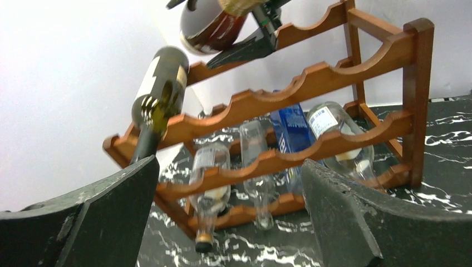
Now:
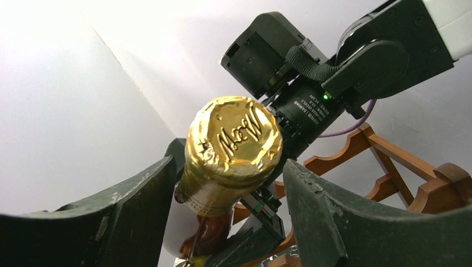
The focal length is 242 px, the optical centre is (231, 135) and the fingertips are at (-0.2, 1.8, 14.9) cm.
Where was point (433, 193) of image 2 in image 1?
[396, 43]
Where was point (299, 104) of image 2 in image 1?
out of view
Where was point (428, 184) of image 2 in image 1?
[393, 37]
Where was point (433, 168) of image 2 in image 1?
[405, 23]
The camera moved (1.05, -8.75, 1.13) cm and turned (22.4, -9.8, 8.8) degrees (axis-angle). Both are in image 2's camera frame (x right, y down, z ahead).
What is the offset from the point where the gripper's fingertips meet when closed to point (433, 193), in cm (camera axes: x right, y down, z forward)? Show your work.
Same point in image 1: (396, 43)
Lens distortion: small
Corrected for the turn = (396, 43) rotated by (-22.4, 9.8, -8.8) degrees = (435, 108)
Disparity in y = 108 - 193 = -85 px
Pixels from centre = 108 - 135 = -27 px
Depth = (focal length * move down - pixels from centre * move ahead) / disparity = (242 * (-8.75) - (-27) * 1.13) / (-85) = (-2117.5 - (-30.51)) / (-85) = -2086.99 / (-85) = 24.6 cm
Right of the camera: about 20.9 cm
Down from the camera: about 6.0 cm
Offset = (right, down, depth) - fingertips = (20.9, 6.0, 24.6) - (-0.2, 1.8, 14.9) = (21.1, 4.2, 9.7) cm
Between the fingers? no
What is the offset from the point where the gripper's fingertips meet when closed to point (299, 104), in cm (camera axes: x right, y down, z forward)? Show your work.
Same point in image 1: out of view, so can't triangulate
Depth by eye: about 21.6 cm
Right of the camera = (x - centre x) * depth / focal length = (299 - 231) * 21.6 / 242 = 6.1 cm
Down from the camera = (y - centre y) * depth / focal length = (104 - 135) * 21.6 / 242 = -2.8 cm
Offset = (right, down, depth) - fingertips = (6.1, -2.8, 21.6) - (-0.2, 1.8, 14.9) = (6.3, -4.6, 6.7) cm
Between the fingers? no
